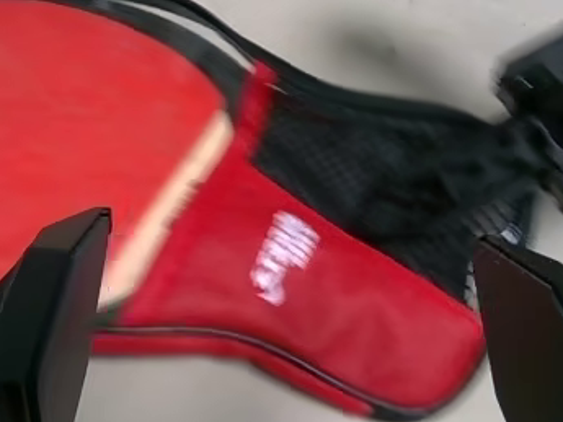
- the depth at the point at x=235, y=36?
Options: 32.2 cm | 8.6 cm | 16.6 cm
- 32.2 cm
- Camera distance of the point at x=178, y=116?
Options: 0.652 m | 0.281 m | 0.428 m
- 0.281 m
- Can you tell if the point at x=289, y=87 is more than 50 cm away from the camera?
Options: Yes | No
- No
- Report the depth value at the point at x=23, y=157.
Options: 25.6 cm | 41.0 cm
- 25.6 cm
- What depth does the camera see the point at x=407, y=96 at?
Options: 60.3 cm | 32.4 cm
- 32.4 cm
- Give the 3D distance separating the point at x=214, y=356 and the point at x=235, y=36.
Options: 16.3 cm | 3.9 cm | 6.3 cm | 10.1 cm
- 16.3 cm
